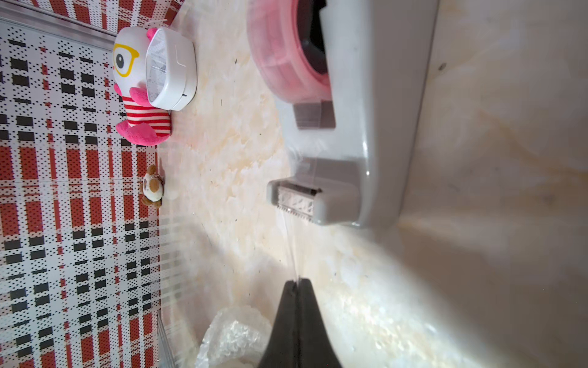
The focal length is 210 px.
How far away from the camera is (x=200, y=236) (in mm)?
314

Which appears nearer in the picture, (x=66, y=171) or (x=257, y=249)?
(x=257, y=249)

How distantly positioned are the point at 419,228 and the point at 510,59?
6.5cm

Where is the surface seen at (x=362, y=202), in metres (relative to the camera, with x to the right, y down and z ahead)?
(0.028, 0.008, 0.084)

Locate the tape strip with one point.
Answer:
(291,245)

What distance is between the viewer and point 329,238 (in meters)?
0.132

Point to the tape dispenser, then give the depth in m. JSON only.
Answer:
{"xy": [366, 143], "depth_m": 0.076}

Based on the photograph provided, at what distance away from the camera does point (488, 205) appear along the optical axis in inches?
2.95

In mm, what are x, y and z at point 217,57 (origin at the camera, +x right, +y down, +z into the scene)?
(-94, -140, 251)

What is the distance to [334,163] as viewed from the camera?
3.38 inches

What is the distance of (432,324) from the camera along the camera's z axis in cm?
9.0

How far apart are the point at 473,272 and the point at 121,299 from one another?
84.6 cm

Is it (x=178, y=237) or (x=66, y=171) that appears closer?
(x=178, y=237)

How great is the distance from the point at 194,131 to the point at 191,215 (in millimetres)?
131

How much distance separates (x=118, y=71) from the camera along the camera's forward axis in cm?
35.1

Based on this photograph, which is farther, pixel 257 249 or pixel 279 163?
pixel 257 249

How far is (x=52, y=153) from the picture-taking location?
488 mm

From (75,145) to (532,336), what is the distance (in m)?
0.777

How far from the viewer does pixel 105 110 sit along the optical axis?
539 mm
